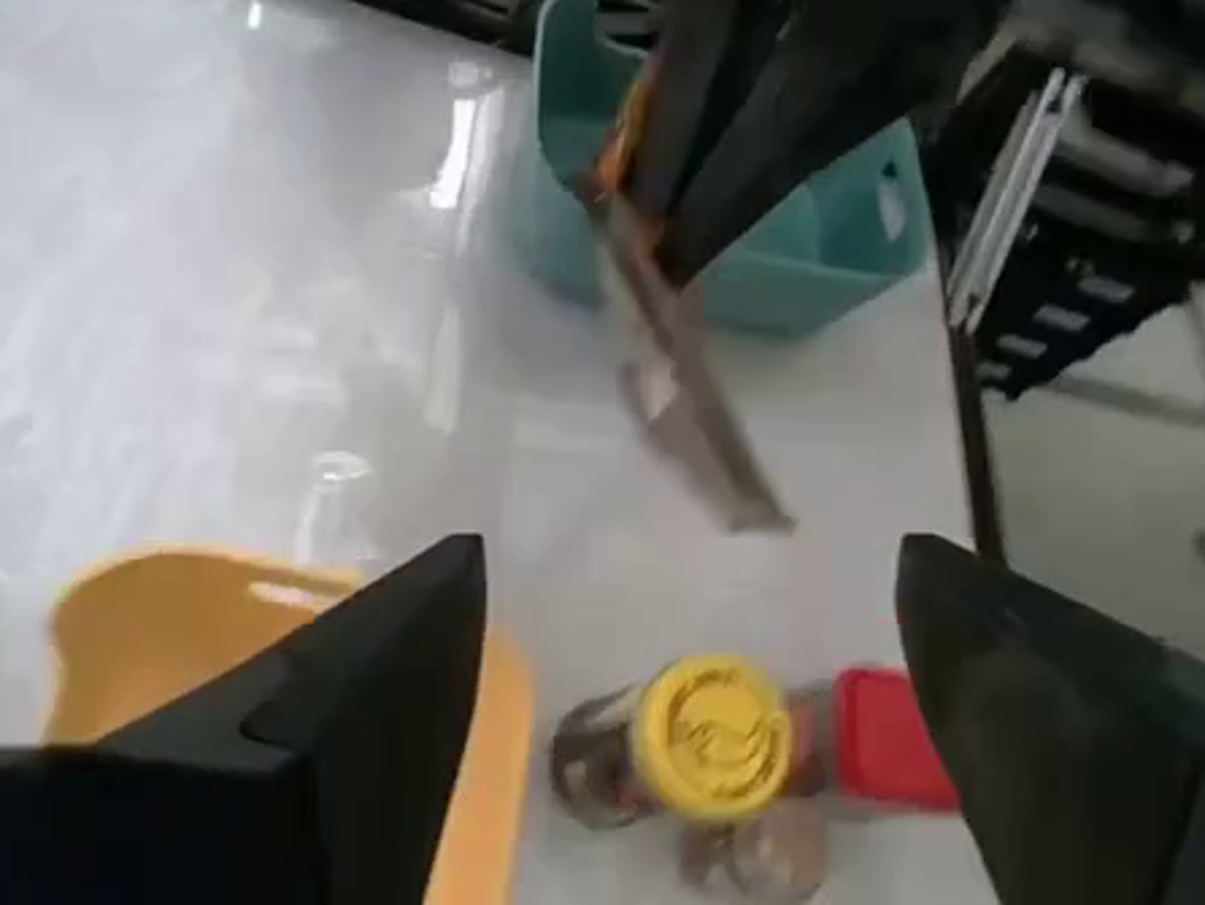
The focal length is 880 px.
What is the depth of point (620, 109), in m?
0.493
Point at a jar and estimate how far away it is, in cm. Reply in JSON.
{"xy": [674, 746], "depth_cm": 26.2}
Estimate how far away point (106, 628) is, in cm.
26.6
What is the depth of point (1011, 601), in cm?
8.4
